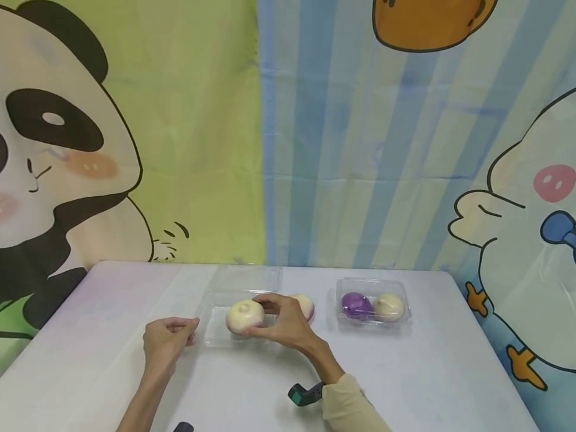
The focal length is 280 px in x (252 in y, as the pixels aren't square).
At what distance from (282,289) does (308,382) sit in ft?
0.80

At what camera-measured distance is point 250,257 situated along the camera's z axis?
796 mm

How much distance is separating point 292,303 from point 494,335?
529 mm

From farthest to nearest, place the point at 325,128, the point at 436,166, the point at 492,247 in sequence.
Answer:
the point at 492,247, the point at 436,166, the point at 325,128

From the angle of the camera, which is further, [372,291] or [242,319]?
[372,291]

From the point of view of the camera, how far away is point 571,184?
1.641 ft

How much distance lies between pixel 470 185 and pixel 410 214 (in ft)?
0.51

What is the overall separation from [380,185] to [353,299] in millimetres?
306

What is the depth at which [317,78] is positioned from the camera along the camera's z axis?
477 mm

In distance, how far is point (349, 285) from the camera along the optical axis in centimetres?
68.5

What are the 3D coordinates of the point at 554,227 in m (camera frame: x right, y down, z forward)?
(0.537, 0.026, 0.514)

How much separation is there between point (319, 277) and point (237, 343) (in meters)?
0.28

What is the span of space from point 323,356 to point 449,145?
1.765ft

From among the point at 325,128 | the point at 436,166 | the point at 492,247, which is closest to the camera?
the point at 325,128

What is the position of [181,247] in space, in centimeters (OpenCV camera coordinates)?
(-27.4, 9.2, 76.4)

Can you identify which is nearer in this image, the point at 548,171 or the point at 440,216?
the point at 548,171

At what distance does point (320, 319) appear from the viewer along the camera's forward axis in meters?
0.67

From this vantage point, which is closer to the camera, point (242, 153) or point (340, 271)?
point (242, 153)

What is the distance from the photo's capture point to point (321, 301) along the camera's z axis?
0.71 metres

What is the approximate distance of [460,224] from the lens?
703 millimetres

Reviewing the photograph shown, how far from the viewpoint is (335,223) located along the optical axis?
2.260 ft

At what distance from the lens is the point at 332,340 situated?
625 mm

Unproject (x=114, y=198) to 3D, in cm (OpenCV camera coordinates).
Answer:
(-38.2, -4.3, 67.0)
